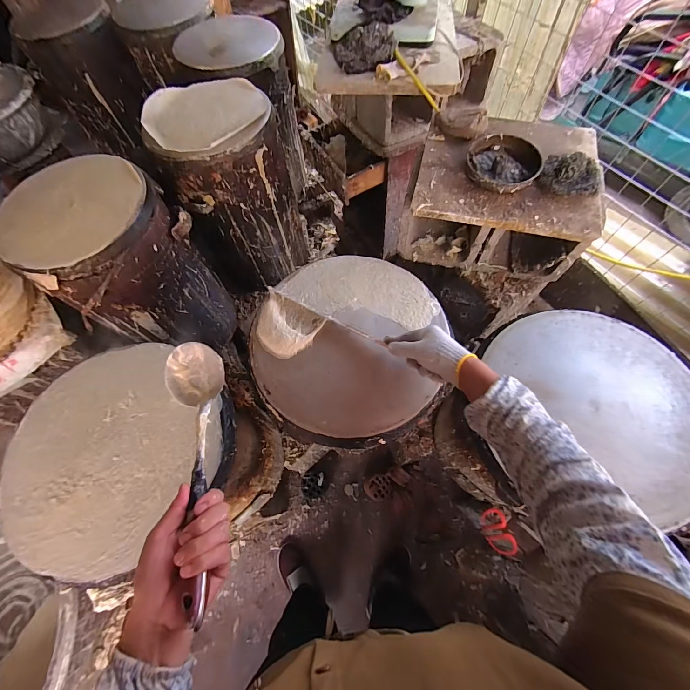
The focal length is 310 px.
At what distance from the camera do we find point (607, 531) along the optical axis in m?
0.285

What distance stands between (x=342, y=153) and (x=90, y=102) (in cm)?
129.0

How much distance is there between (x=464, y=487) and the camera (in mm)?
811

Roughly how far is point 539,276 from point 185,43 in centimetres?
140.8

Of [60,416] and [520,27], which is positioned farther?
[520,27]

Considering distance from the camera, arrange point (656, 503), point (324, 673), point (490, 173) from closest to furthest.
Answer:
point (324, 673)
point (656, 503)
point (490, 173)

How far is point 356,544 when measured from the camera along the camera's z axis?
1.200 m

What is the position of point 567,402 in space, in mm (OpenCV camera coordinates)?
(378, 98, 534)

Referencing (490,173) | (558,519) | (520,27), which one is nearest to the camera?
(558,519)

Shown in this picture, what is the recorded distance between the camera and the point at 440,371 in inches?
18.12

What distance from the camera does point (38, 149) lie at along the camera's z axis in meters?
1.412

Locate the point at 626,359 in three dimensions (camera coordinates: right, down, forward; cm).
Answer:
(49.4, 2.5, 55.2)

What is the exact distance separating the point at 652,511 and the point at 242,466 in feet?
2.252

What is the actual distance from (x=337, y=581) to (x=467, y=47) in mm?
1731

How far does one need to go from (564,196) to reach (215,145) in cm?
83.2

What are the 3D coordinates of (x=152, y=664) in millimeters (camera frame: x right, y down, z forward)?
(-171, 284, 280)

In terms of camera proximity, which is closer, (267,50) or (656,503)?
(656,503)

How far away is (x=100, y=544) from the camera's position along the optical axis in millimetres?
474

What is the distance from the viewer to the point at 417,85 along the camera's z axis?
722mm

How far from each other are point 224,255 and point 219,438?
3.013 ft

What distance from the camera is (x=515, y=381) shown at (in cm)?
42.2

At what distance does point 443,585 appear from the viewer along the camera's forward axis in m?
1.138

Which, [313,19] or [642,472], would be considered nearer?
[642,472]
